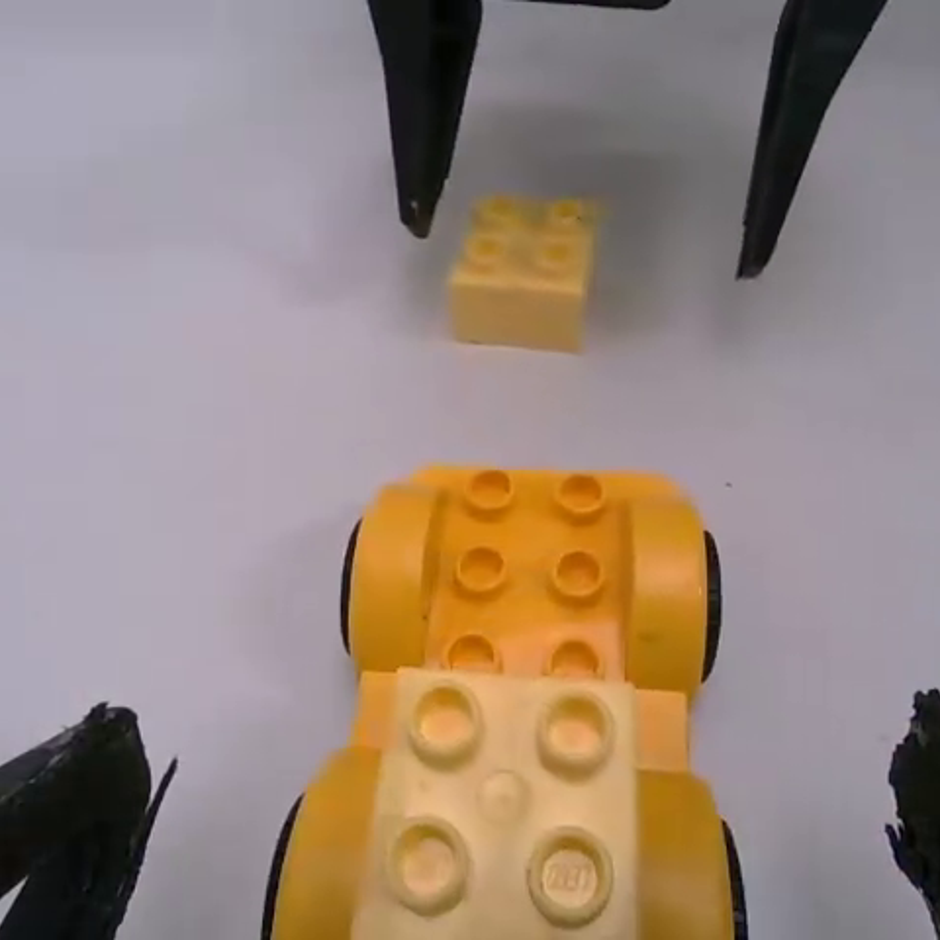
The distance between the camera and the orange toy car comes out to 122 mm.
